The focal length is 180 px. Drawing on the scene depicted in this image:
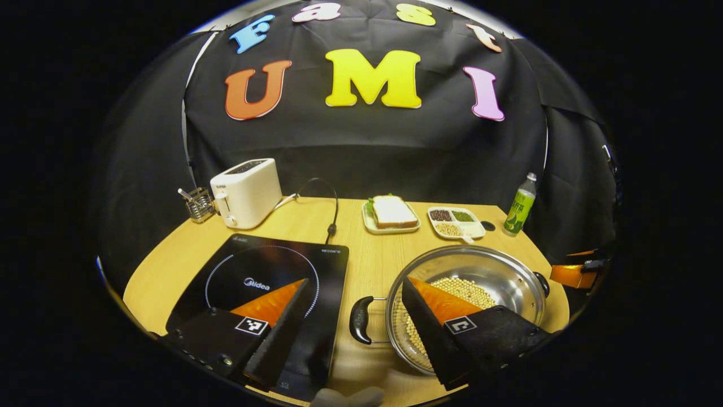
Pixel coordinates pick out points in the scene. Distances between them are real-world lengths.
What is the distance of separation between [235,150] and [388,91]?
0.62 metres

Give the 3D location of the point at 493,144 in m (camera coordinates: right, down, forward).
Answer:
(0.530, -0.281, 0.529)

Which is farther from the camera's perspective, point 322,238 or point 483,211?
point 483,211

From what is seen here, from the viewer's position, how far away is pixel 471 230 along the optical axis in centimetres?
38.6

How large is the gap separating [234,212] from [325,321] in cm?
34.7

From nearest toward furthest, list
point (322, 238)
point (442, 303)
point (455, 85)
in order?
point (442, 303)
point (322, 238)
point (455, 85)

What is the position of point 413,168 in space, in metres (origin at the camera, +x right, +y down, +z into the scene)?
(0.188, -0.154, 0.600)

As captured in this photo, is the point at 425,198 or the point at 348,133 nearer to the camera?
the point at 348,133

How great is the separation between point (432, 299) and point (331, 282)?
166 mm

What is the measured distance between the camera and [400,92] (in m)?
0.48

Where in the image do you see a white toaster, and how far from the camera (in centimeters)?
[247,192], 36.0 centimeters

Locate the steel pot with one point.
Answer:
(510,280)

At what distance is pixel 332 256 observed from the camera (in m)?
0.28

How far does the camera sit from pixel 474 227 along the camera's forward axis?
0.40m

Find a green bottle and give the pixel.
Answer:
[521,204]

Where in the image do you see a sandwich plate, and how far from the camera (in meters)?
(391, 213), 0.421 meters

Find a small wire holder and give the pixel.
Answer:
(199, 202)

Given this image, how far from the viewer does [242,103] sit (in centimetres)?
46.5

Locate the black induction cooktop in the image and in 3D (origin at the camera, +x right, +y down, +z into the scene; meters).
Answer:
(248,272), at (-0.176, 0.117, 0.229)

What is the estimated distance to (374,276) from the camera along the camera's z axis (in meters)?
0.30

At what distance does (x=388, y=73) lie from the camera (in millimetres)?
441

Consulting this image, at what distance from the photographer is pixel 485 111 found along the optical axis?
467 mm

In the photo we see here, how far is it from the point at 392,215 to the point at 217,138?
754 millimetres
